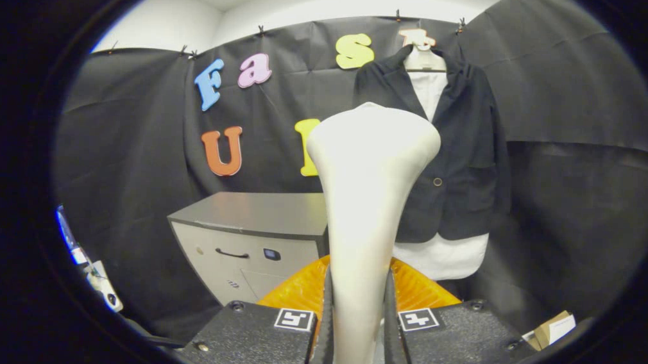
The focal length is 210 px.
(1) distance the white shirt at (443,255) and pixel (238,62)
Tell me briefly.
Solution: I'd say 1.452 metres.
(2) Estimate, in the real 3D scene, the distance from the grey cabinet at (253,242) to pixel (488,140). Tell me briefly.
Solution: The distance is about 0.713 metres.
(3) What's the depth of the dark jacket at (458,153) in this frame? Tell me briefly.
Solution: Looks like 0.475 metres.
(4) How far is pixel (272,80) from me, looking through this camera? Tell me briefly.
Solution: Pixel (272,80) sits about 0.955 metres away.
